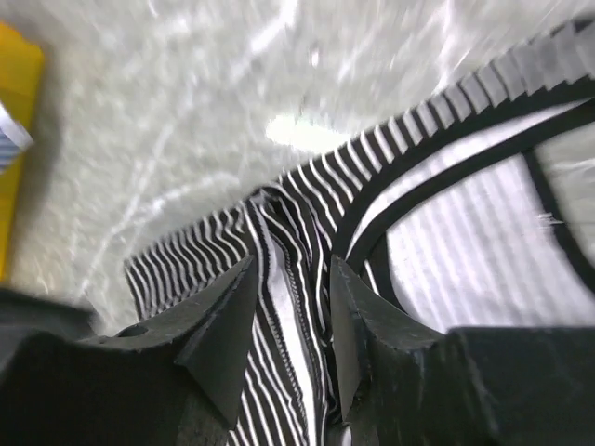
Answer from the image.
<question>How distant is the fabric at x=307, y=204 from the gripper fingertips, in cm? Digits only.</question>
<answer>11.7</answer>
